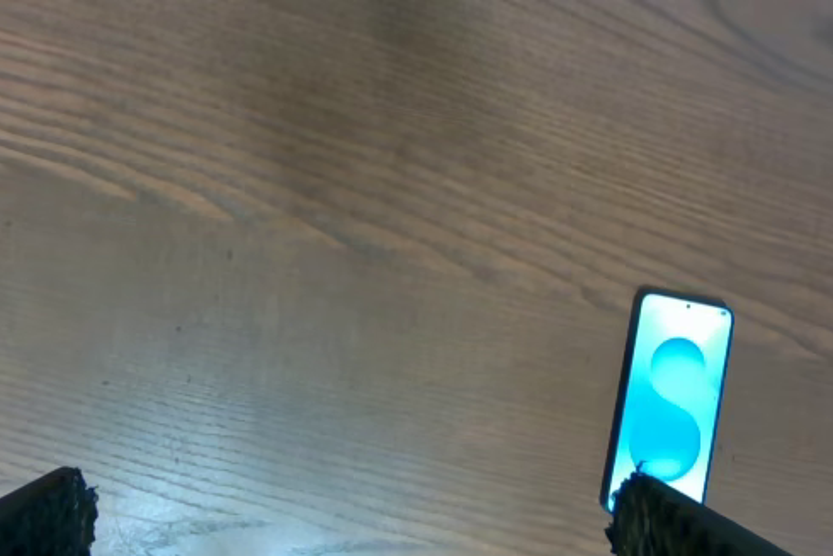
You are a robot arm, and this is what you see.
Lining my fingers up with the phone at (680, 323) takes a sideways move of 9 inches right.
